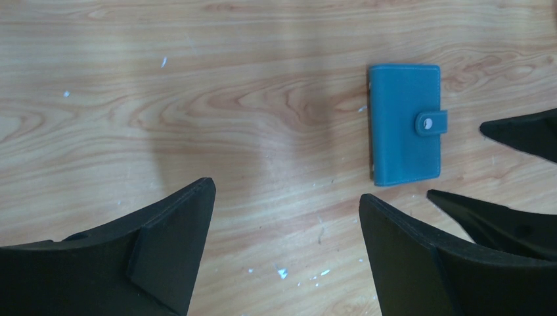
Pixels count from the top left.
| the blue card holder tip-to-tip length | 103 millimeters |
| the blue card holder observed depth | 248 millimeters |
